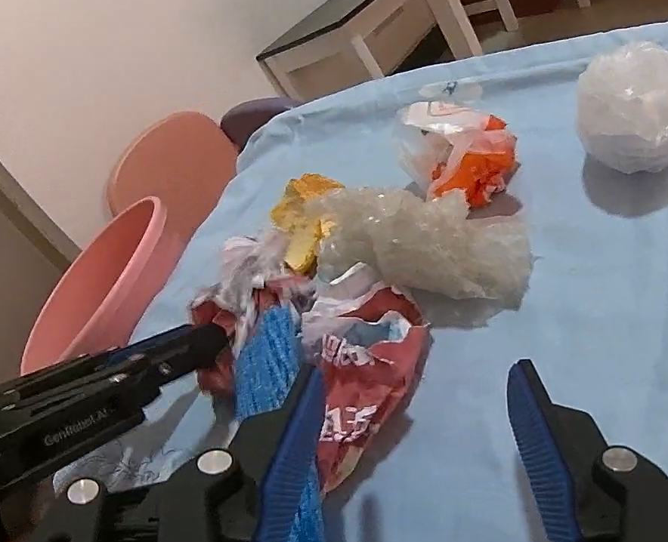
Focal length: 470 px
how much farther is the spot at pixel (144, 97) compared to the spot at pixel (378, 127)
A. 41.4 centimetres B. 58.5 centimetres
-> B
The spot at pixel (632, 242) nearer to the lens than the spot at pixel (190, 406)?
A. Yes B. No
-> A
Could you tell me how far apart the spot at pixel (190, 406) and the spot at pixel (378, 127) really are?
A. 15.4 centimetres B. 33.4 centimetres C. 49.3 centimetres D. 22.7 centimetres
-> D
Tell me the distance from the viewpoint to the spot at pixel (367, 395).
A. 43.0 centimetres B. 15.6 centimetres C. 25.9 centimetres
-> B
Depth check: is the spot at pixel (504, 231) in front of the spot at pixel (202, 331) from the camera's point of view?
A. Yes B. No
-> A
